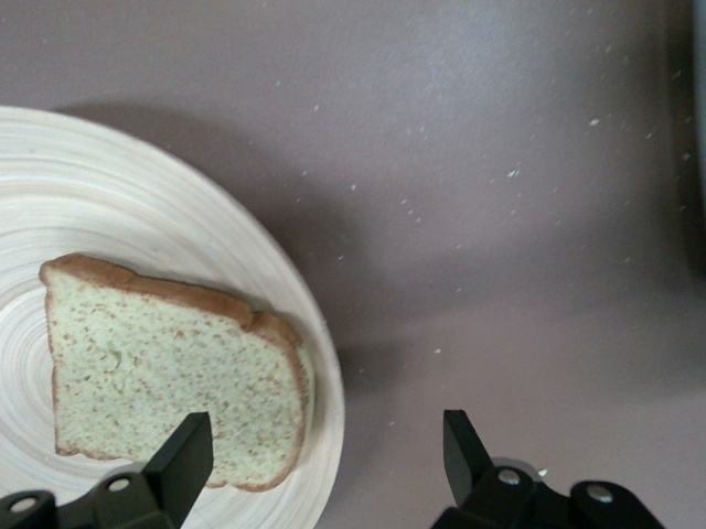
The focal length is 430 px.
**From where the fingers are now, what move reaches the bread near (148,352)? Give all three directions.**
left: 3.6in, up: 0.5in, forward: 1.9in

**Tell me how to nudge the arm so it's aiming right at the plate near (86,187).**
left: 4.5in, up: 3.6in

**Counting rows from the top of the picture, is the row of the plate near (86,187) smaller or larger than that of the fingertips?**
smaller

